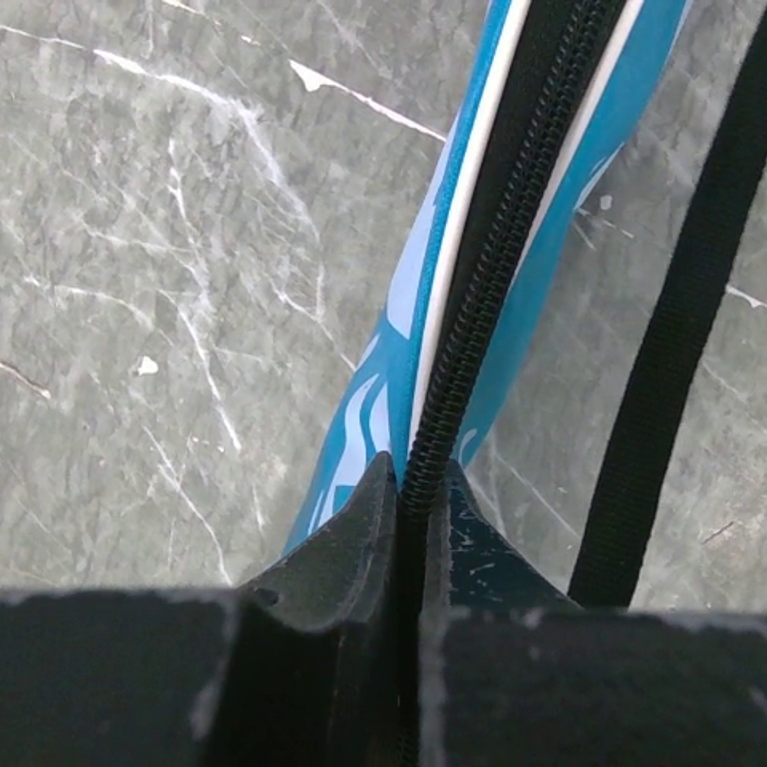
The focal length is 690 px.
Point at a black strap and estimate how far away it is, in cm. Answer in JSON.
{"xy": [622, 515], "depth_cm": 34.2}
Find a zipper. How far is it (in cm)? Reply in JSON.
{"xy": [566, 32], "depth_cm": 10.4}
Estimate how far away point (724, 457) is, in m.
0.333
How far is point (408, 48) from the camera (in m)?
0.341
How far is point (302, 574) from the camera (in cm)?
8.3
